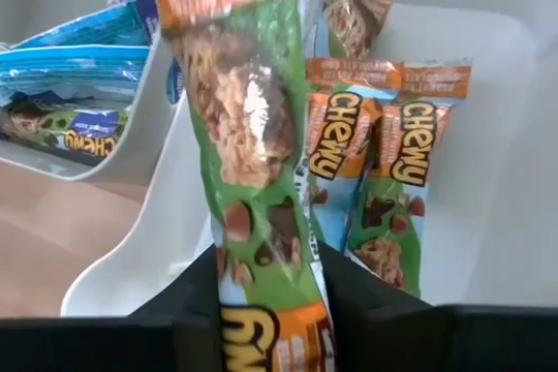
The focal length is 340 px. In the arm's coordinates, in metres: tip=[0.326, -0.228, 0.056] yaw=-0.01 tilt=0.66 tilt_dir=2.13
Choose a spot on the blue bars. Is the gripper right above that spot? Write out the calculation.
Blue bars: at (66, 76)
Where the gripper would land: (303, 245)
Gap right in the picture ≈ -0.127 m
Gap up in the picture ≈ 0.097 m
Picture right, in the arm's axes = (cos(yaw), sin(yaw)) = (cos(-0.01), sin(-0.01)) = (1.000, -0.010)
Picture up, in the arm's axes = (-sin(yaw), cos(yaw)) = (0.010, 1.000)
Move = gap right × picture right + gap up × picture up = -0.127 × (1.000, -0.010) + 0.097 × (0.010, 1.000) = (-0.126, 0.098) m
Target = tip + move = (0.326, -0.228) + (-0.126, 0.098) = (0.200, -0.130) m
Length of the move = √((-0.126)² + 0.098²) = 0.160 m
Lined up (within 0.02 m)? 0.160 ≥ 0.02, so no
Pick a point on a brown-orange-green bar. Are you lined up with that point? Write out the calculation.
Brown-orange-green bar: at (257, 164)
Where the gripper would land: (303, 245)
Gap right in the picture ≈ 0.014 m (measured parallel to the ground, though from here the point appears left of the landing spot)
Gap up in the picture ≈ 0.013 m
Picture right, in the arm's axes = (cos(yaw), sin(yaw)) = (cos(-0.01), sin(-0.01)) = (1.000, -0.010)
Picture up, in the arm's axes = (-sin(yaw), cos(yaw)) = (0.010, 1.000)
Move = gap right × picture right + gap up × picture up = 0.014 × (1.000, -0.010) + 0.013 × (0.010, 1.000) = (0.014, 0.013) m
Target = tip + move = (0.326, -0.228) + (0.014, 0.013) = (0.340, -0.215) m
Length of the move = √(0.014² + 0.013²) = 0.019 m
Lined up (within 0.02 m)? 0.019 < 0.02, so yes
